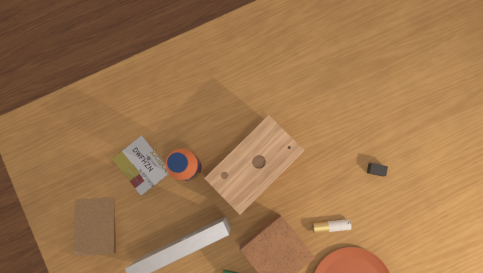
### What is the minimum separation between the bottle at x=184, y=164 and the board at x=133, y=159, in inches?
0.3

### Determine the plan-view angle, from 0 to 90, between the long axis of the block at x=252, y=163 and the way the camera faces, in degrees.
44

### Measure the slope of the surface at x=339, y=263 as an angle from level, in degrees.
0

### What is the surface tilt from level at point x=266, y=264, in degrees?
0

